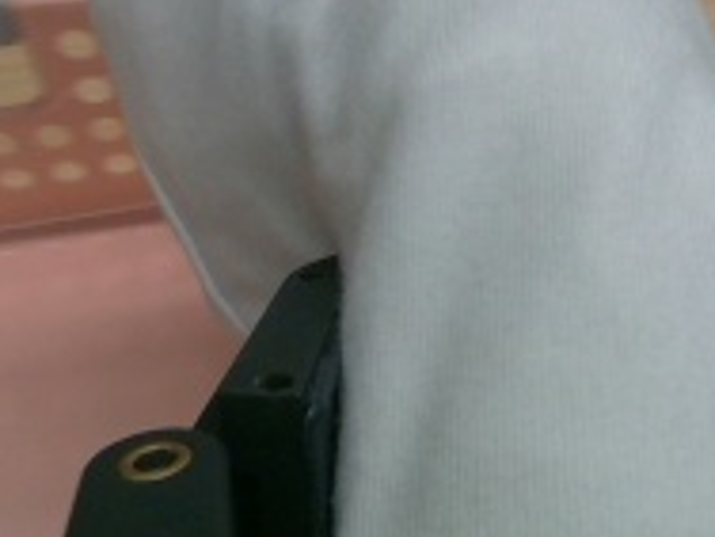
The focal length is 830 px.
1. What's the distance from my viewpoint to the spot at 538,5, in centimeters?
Depth: 7.4cm.
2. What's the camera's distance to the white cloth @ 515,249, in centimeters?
Depth: 6.6cm.
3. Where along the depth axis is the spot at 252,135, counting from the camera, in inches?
The camera is 3.9in from the spot at 252,135.
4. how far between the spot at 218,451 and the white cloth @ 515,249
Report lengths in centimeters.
Estimated: 3.0cm.
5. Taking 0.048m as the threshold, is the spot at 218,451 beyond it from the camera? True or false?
true
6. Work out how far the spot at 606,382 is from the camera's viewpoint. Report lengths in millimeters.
It's roughly 60mm from the lens.
